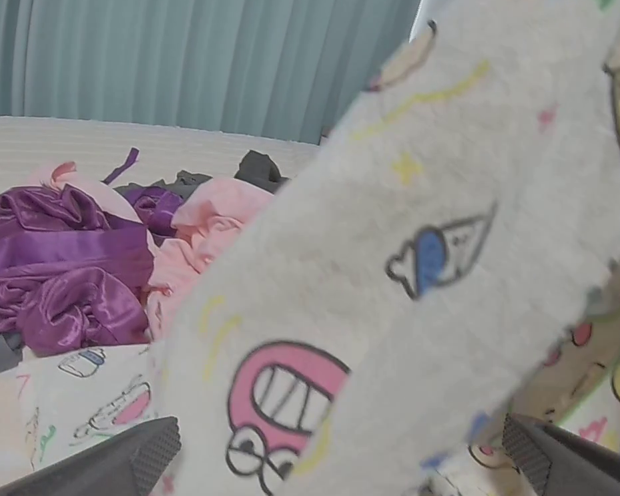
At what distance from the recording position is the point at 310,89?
1585mm

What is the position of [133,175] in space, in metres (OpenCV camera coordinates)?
(-0.336, -0.136, 0.614)

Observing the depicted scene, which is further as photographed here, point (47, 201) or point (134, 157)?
point (134, 157)

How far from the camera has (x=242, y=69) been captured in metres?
1.393

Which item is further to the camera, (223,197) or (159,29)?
(159,29)

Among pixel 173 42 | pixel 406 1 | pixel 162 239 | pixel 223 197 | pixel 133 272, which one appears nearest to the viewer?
pixel 133 272

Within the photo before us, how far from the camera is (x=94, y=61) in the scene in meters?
1.111

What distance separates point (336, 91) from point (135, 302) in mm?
1710

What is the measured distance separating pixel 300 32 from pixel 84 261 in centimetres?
153.3

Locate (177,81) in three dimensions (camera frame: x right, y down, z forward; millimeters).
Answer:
(-550, -676, 1296)

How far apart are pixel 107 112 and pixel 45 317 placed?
4.333 ft

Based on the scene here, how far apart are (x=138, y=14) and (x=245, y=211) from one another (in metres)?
1.285

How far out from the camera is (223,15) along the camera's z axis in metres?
1.236

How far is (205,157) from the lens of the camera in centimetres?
82.9

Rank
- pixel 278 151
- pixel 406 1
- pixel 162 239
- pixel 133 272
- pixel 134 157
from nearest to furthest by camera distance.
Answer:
pixel 133 272 → pixel 162 239 → pixel 134 157 → pixel 278 151 → pixel 406 1

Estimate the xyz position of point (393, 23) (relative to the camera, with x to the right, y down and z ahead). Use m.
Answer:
(0.425, -1.200, 1.612)

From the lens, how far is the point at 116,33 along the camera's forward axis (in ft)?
3.598

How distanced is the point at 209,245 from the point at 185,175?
342 millimetres

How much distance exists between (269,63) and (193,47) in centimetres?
33.6

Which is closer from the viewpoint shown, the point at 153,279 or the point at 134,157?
the point at 153,279

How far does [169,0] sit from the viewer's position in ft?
3.672

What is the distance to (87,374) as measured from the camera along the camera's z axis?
20.7cm

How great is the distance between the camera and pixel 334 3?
4.654 ft
